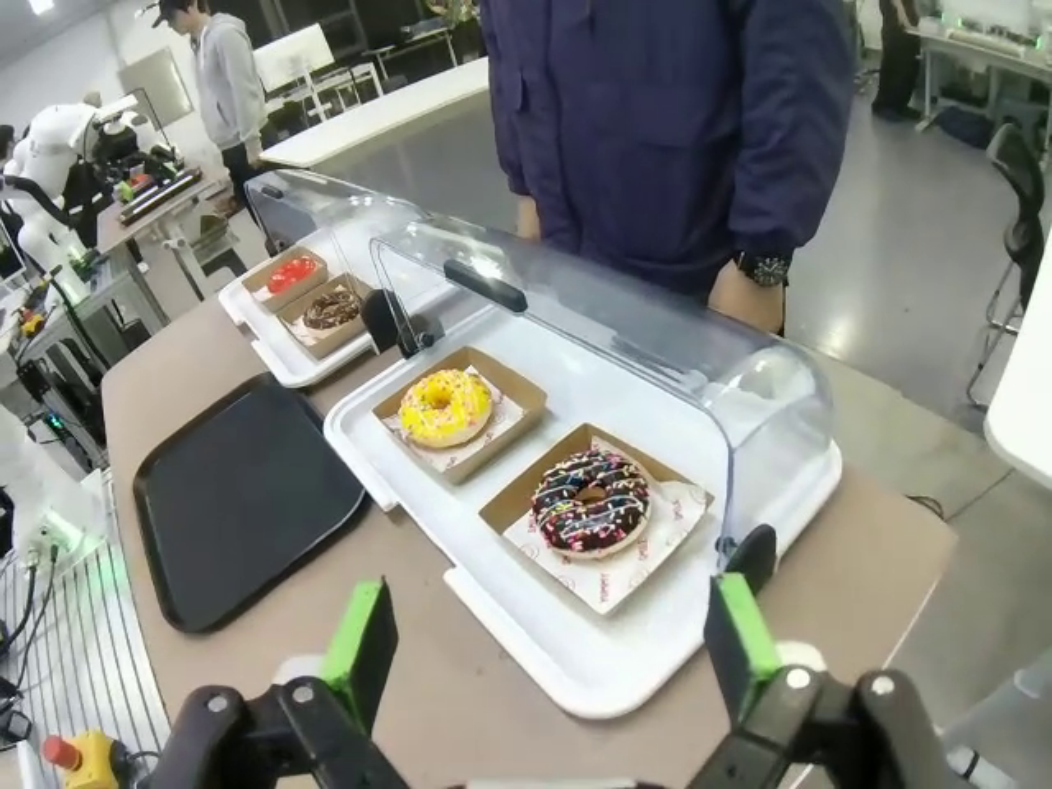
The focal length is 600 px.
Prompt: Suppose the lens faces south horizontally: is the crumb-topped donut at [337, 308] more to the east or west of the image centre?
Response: east

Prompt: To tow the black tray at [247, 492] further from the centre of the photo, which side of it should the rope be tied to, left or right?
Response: left

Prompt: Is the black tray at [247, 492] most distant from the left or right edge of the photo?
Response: right

